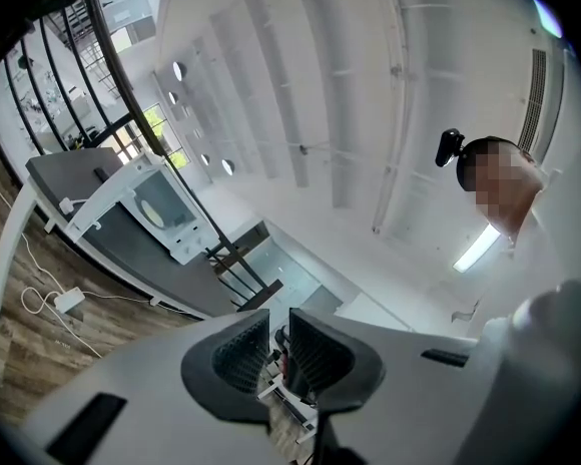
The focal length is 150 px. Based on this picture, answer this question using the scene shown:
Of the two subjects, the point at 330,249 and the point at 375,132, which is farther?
the point at 330,249

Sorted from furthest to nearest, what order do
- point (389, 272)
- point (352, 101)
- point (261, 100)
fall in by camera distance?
point (261, 100), point (389, 272), point (352, 101)

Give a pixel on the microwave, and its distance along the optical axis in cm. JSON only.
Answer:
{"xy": [180, 239], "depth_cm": 61.7}

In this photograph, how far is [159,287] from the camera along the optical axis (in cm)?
38.7

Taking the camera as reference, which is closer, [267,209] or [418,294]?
[418,294]

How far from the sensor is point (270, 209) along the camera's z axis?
14.449 feet

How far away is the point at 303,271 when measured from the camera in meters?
4.955

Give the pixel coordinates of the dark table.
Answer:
[131, 263]

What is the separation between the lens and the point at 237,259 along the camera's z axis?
1.765 m

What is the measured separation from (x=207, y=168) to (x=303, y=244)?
20.573 feet

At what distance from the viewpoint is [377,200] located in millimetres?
2730

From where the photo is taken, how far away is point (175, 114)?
4.273 metres

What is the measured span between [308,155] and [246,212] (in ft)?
8.558

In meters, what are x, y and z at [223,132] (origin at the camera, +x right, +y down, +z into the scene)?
(-2.532, -3.883, 4.931)

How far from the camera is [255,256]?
5462 mm

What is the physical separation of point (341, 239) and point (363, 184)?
1220 mm

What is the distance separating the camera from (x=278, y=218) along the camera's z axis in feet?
13.437

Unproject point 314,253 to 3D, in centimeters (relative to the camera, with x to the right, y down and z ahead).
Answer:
(50.3, 43.8, 319.2)

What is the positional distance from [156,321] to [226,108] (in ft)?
18.978
